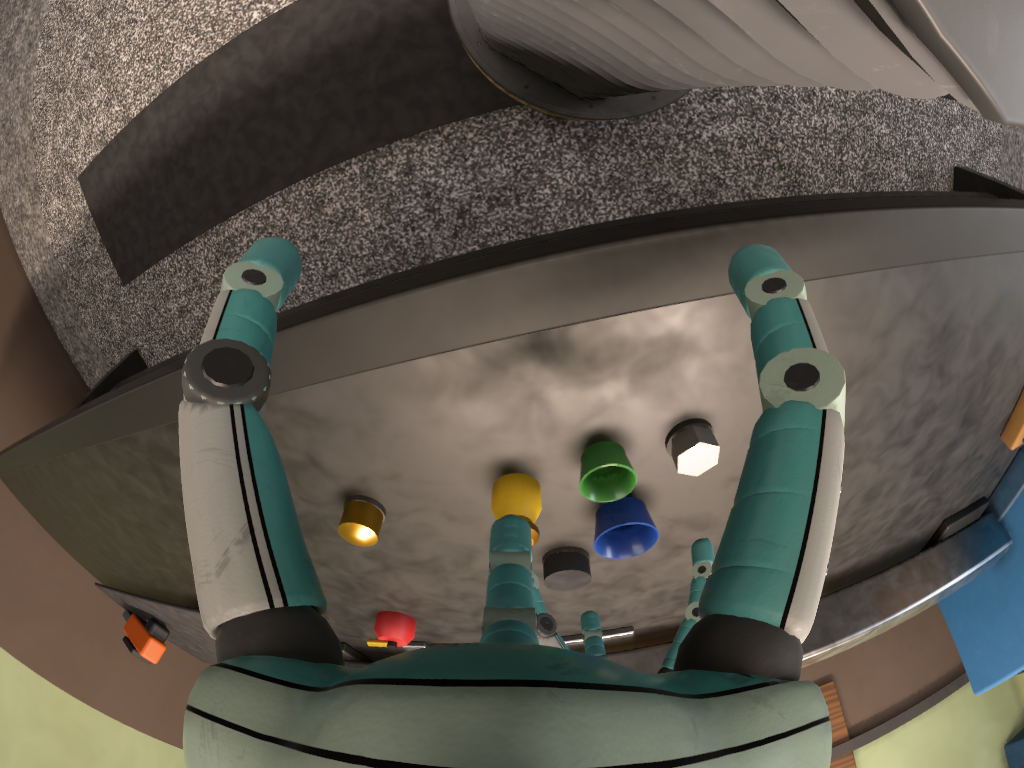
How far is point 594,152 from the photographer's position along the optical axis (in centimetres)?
95.2

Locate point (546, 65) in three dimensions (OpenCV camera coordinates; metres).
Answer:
(0.053, -0.487, 0.522)

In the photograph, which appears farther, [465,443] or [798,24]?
[465,443]

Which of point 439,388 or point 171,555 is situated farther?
point 171,555

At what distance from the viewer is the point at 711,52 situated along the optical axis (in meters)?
0.172

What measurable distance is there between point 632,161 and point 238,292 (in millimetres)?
1102

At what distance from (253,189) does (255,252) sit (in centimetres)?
122.5

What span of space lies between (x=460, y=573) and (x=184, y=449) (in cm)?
61.0

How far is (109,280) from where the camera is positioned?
1.105 meters

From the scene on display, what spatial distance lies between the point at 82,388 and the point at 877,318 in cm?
279.1

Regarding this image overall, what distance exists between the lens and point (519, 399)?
1.316ft

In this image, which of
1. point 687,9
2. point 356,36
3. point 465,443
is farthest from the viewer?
point 356,36

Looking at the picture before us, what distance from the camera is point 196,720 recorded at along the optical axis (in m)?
0.026

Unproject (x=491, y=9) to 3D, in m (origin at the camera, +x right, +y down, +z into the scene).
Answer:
(-0.022, -0.401, 0.330)

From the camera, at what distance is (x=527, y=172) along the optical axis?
3.245 feet

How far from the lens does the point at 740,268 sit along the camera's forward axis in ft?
0.336

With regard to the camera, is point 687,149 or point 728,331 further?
point 687,149

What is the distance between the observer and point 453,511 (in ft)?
1.656

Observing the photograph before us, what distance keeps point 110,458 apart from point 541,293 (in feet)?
2.509

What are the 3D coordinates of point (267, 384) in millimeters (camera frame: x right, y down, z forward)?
(-45, 0, 70)

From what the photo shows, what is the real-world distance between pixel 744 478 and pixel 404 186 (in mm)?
1132

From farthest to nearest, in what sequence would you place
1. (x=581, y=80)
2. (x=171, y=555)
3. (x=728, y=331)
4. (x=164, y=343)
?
(x=164, y=343) > (x=171, y=555) > (x=581, y=80) > (x=728, y=331)

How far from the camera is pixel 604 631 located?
73.9 cm
